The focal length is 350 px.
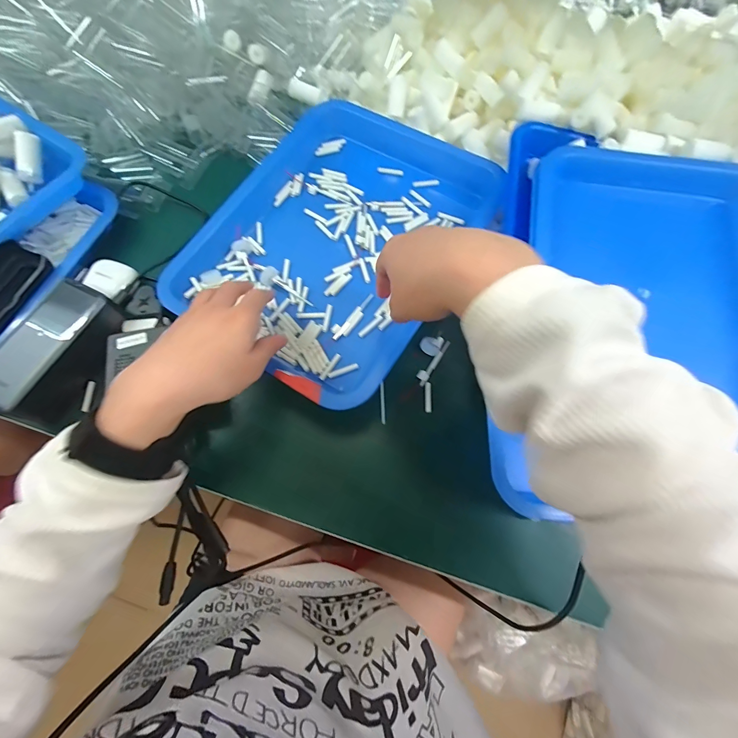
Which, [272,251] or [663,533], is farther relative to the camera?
[272,251]

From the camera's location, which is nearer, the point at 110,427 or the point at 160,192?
the point at 110,427

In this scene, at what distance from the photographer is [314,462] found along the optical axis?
36.8 cm

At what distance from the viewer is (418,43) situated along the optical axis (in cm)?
42.7

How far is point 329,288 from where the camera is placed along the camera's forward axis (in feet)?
1.244

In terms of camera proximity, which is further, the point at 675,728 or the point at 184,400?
the point at 184,400

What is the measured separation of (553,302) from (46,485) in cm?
28.2

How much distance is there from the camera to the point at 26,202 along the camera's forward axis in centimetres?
36.7

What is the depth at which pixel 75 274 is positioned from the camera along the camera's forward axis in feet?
1.250

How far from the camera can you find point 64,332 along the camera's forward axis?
1.066 feet

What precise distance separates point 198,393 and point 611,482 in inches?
8.96

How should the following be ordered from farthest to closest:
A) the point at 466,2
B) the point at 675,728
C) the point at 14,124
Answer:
the point at 466,2 > the point at 14,124 > the point at 675,728

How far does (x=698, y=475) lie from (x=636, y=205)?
348 mm

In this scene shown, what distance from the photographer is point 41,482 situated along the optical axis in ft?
0.662

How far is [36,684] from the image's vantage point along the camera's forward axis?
206 millimetres

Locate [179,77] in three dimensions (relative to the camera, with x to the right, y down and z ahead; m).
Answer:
(-0.233, -0.358, 0.433)

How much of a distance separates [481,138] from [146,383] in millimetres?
440

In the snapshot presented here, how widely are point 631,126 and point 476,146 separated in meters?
0.162

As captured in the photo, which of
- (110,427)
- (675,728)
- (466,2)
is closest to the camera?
(675,728)

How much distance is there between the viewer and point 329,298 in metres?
0.375

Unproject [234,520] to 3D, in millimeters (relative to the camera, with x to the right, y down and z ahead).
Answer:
(-192, 217, 504)

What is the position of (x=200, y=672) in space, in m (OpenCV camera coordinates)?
(-0.142, 0.255, 0.297)

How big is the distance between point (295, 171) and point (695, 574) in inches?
19.30
